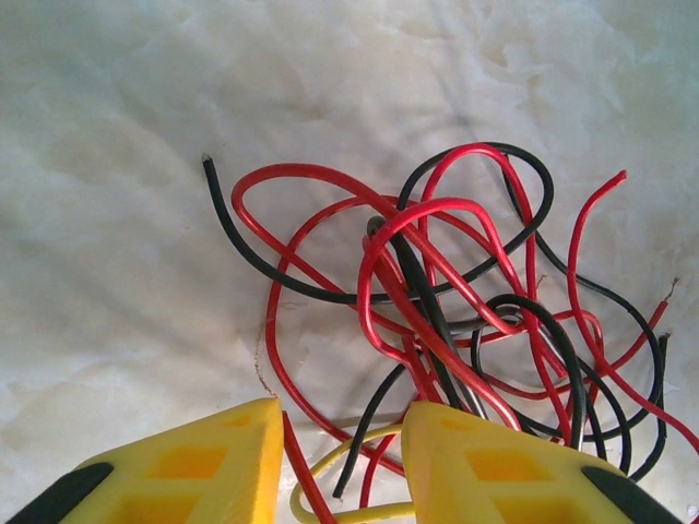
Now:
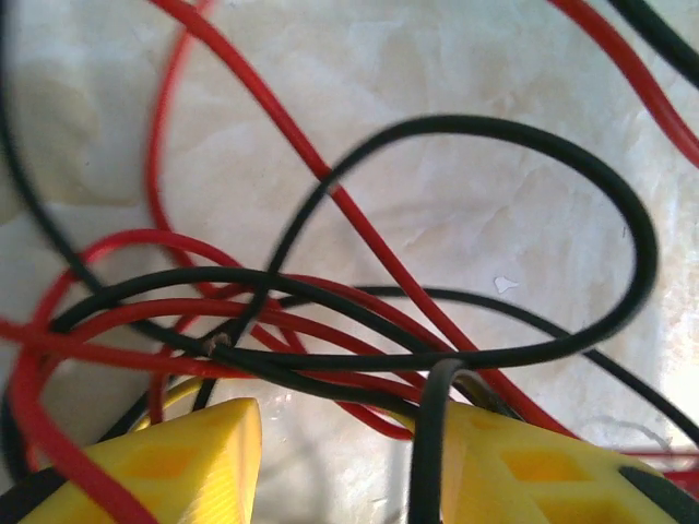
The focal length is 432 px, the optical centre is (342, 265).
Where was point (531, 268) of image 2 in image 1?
[692, 376]
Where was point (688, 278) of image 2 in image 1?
out of view
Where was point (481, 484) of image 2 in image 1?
on the gripper
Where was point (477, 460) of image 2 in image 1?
on the gripper
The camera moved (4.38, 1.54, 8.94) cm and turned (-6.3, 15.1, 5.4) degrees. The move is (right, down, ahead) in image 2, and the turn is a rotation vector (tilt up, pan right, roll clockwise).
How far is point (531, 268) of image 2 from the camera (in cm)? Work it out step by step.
In image 1: (692, 376)
Lens distortion: small
Corrected for the turn = (692, 376) rotated by (6.3, -15.1, -5.4) degrees = (535, 291)
Parallax in y = 291 - 268 = 23 px
Pixels from centre = 291 - 265 = 26 px
Depth = (focal length × move down - pixels from centre × move ahead) / parallax = (432 × 1.54 - 26 × 8.94) / 23 = (665.28 - 232.44) / 23 = 432.84 / 23 = 18.8 cm
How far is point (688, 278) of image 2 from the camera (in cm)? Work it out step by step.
In image 1: out of view, so can't triangulate
Depth by eye ≈ 30.4 cm
